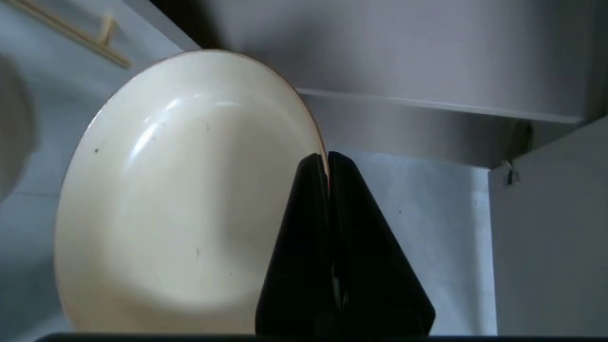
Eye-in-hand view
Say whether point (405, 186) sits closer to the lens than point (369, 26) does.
Nope

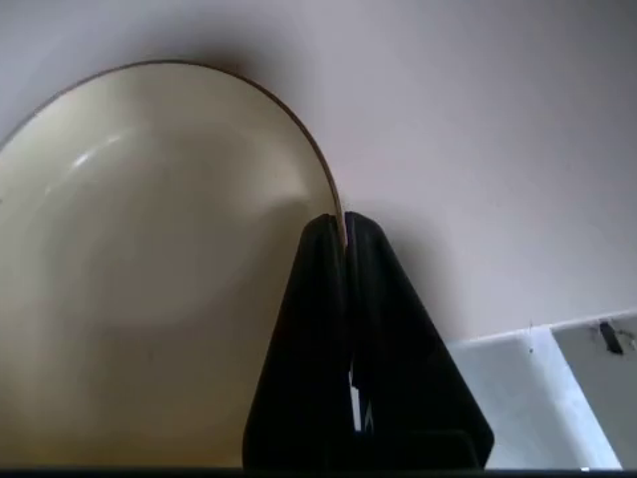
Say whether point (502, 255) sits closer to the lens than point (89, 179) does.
Yep

